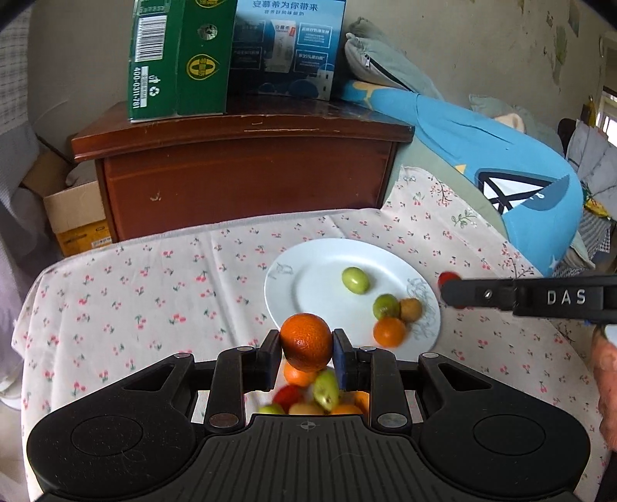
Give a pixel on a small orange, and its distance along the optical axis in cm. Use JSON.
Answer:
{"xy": [390, 331], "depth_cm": 26.9}

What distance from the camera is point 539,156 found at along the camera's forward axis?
0.26 m

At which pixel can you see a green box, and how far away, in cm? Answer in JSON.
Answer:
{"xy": [177, 58], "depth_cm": 22.2}

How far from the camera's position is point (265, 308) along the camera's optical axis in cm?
30.5

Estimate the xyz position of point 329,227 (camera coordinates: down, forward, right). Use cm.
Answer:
(-6.1, 44.5, 3.3)

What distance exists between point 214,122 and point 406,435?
0.33 meters

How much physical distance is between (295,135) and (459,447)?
36.5cm

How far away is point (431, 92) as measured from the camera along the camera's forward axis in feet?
1.51

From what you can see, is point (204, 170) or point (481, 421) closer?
point (481, 421)

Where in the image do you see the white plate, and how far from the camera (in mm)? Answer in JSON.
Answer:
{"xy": [309, 278], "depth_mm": 344}

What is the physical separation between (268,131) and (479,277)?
35.4 cm

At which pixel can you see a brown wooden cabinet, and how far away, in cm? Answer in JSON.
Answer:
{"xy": [247, 174], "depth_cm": 36.6}

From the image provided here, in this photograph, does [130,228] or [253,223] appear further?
[253,223]

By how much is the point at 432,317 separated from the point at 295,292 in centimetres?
16.3

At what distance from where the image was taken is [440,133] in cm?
37.9

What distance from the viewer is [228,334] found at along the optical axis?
272 millimetres

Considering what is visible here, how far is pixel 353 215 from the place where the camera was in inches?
18.92

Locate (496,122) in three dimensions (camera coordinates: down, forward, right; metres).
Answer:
(-0.204, 0.304, 0.265)

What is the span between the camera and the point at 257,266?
0.35 meters

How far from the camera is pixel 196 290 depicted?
31.1 cm

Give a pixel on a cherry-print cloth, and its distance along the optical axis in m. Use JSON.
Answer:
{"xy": [154, 301], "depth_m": 0.286}

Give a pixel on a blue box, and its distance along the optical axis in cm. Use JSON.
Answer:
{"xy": [285, 46], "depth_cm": 44.9}
